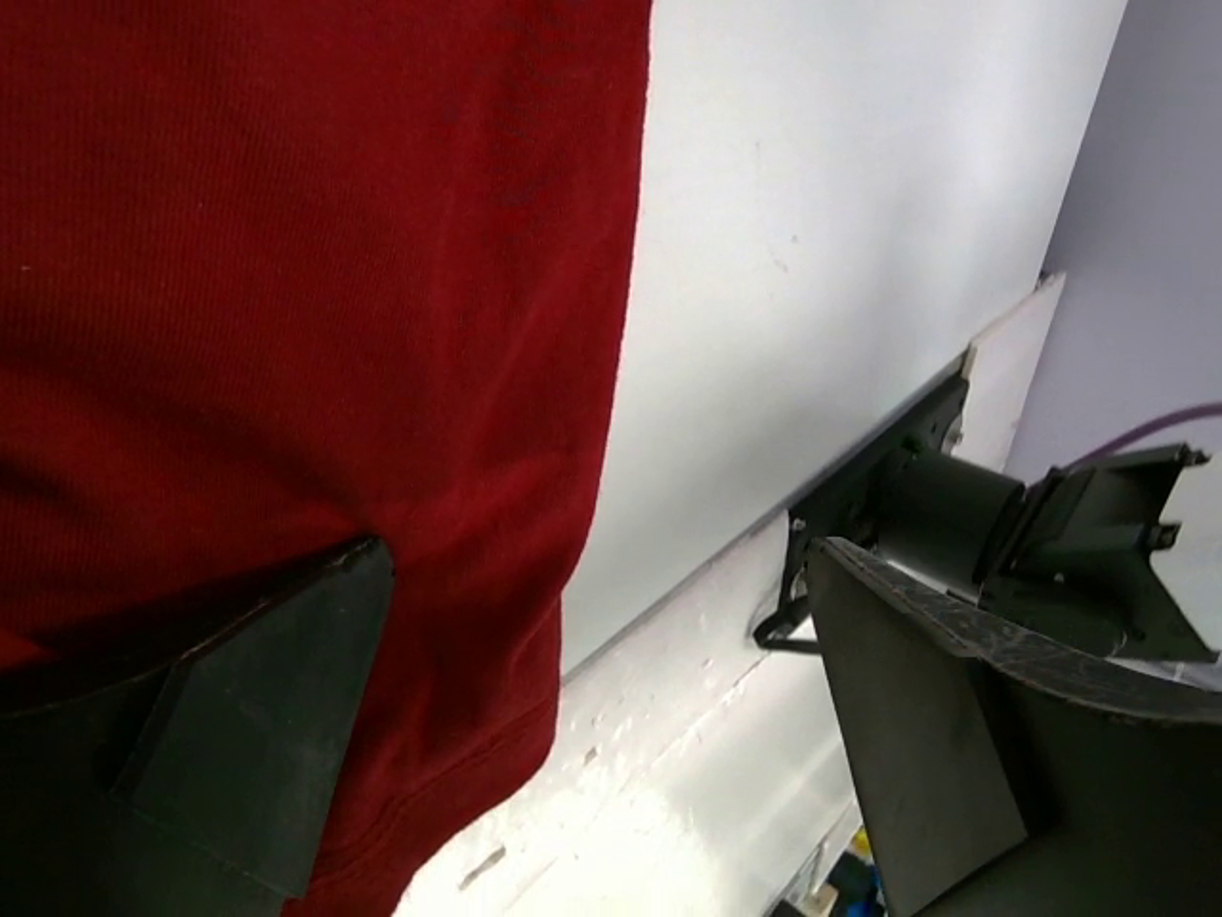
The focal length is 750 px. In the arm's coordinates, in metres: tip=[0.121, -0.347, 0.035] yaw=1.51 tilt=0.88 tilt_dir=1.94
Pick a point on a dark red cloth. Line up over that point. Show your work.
Dark red cloth: pixel (316, 239)
Going straight down, the gripper lands at: (527, 515)
Error right in the picture ≈ -0.035 m
Error up in the picture ≈ 0.066 m
Picture right, in the arm's axes = (cos(yaw), sin(yaw)) = (cos(1.51), sin(1.51)) = (0.061, 0.998)
Picture up, in the arm's axes = (-sin(yaw), cos(yaw)) = (-0.998, 0.061)
Move = error right · picture right + error up · picture up = -0.035 · (0.061, 0.998) + 0.066 · (-0.998, 0.061) = (-0.068, -0.031) m
Goal = tip + move = (0.121, -0.347) + (-0.068, -0.031) = (0.053, -0.378) m
Distance to move = √((-0.068)² + (-0.031)²) = 0.075 m
Lined up before the move (within 0.02 m)? 0.075 ≥ 0.02, so no
